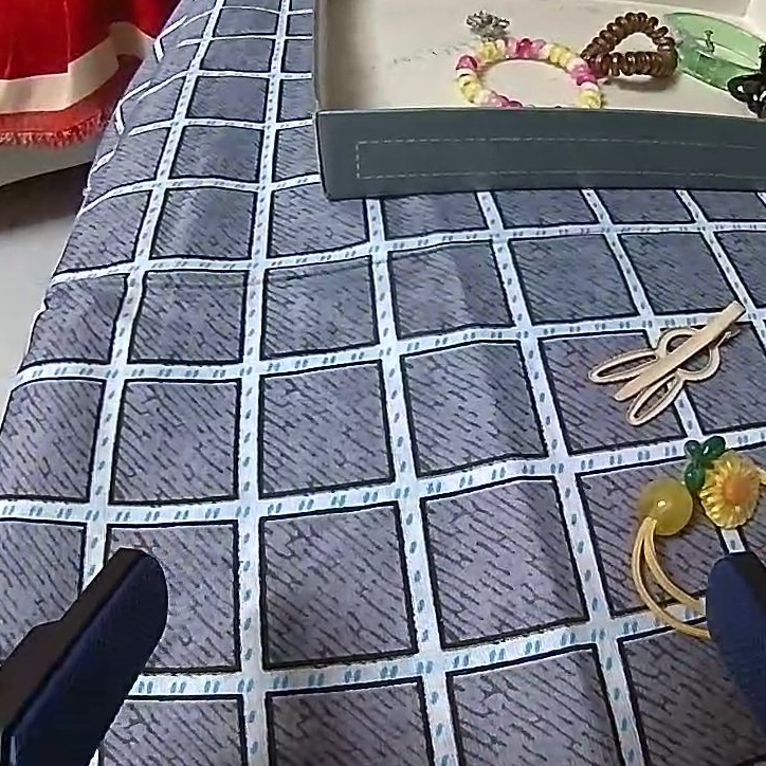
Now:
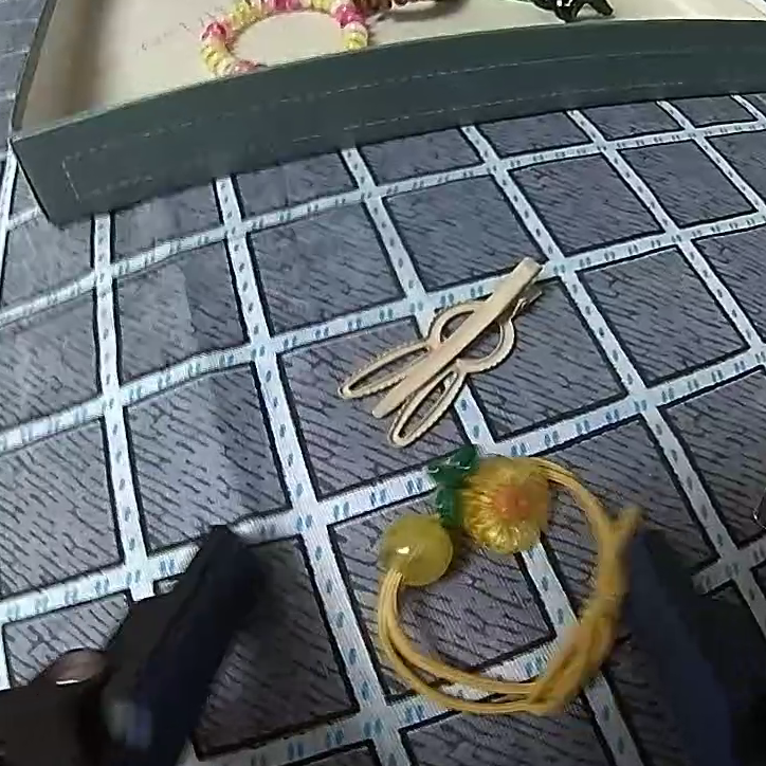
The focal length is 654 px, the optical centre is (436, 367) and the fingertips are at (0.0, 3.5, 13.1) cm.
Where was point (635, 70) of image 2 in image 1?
out of view
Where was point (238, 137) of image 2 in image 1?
[500, 159]
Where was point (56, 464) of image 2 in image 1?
[331, 392]
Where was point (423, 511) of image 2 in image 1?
[659, 477]
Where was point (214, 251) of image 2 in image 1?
[480, 248]
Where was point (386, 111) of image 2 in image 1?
[619, 164]
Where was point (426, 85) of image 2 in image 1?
[652, 149]
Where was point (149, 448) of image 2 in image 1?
[424, 392]
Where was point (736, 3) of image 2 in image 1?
out of view
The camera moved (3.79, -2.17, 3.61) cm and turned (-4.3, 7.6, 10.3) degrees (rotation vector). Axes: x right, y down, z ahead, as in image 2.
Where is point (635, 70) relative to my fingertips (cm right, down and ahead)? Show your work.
Match in image 1: out of view, so can't triangulate
Estimated depth ≈ 20.1 cm
Right of the camera ≈ 6.9 cm
Down from the camera ≈ -10.2 cm
Offset = (right, down, depth) − fingertips = (6.9, -10.2, 20.1) − (0.0, 3.5, 13.1) = (6.9, -13.7, 7.0) cm
If I closed now, would that point be between the fingertips? no
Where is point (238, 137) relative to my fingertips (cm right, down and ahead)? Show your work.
Match in image 1: (500, 159)
Lens distortion: too large to triangulate
Estimated depth ≈ 17.1 cm
Right of the camera ≈ -5.6 cm
Down from the camera ≈ -6.5 cm
Offset = (right, down, depth) − fingertips = (-5.6, -6.5, 17.1) − (0.0, 3.5, 13.1) = (-5.6, -10.0, 4.0) cm
If I closed now, would that point be between the fingertips? no
